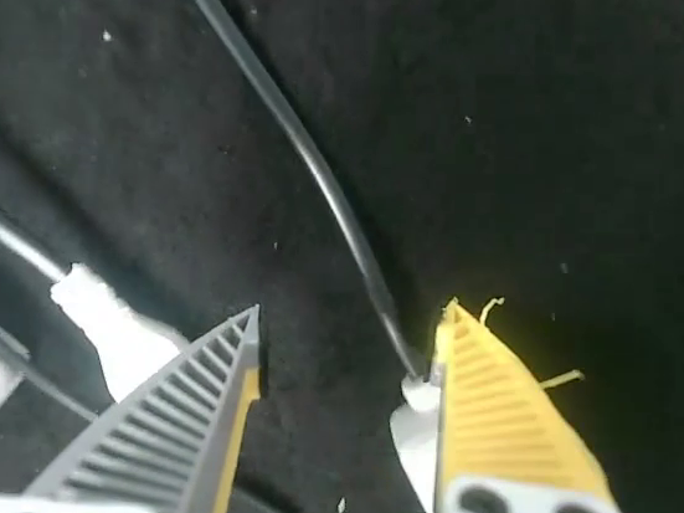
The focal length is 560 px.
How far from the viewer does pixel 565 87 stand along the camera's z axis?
0.136 meters

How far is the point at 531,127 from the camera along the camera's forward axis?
0.138 m

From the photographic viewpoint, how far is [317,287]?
144 millimetres

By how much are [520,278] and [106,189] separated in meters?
0.106

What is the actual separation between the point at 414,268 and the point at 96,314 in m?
0.081

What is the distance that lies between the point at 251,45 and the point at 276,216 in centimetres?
4.2

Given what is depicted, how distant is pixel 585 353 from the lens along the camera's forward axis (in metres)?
0.147

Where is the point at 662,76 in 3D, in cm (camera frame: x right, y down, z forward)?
(7.6, -4.3, 13.6)

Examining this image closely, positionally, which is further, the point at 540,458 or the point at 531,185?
the point at 531,185

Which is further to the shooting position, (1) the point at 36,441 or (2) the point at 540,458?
(1) the point at 36,441

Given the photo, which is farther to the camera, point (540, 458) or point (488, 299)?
point (488, 299)

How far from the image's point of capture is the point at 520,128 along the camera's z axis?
138 millimetres

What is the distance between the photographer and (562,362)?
0.482 feet

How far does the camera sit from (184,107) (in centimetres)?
13.6

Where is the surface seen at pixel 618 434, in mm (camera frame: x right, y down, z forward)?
(71, 46, 150)

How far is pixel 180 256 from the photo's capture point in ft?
0.465

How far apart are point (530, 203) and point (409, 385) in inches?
2.15
